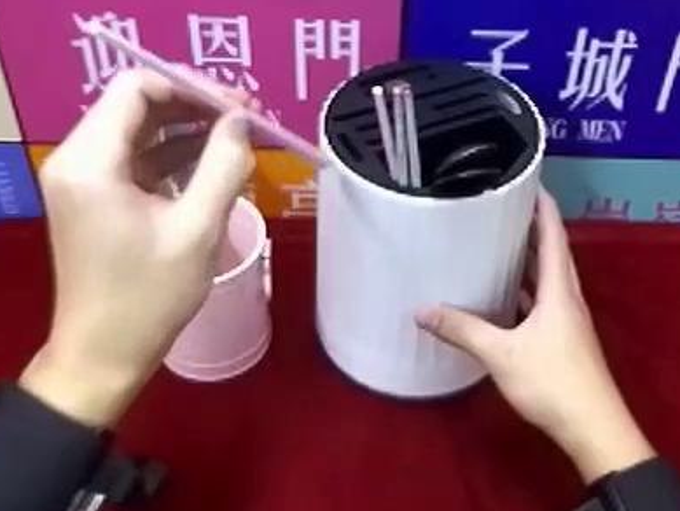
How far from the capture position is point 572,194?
80.6 cm

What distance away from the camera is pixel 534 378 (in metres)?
0.58

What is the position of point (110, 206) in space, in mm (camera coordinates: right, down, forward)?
(-99, -22, 409)

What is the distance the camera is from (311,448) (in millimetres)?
678

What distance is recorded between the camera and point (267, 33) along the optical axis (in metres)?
0.70

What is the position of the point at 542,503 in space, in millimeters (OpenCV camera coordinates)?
(141, 172, 639)

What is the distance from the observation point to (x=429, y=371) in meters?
0.66

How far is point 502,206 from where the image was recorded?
0.57 metres

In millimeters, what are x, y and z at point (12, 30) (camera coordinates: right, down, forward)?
(-245, -169, 702)

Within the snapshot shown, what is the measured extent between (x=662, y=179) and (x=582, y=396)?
30.2cm

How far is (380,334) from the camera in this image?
64.6 cm

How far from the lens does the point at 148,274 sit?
0.42 metres

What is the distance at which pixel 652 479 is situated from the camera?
53.4 cm
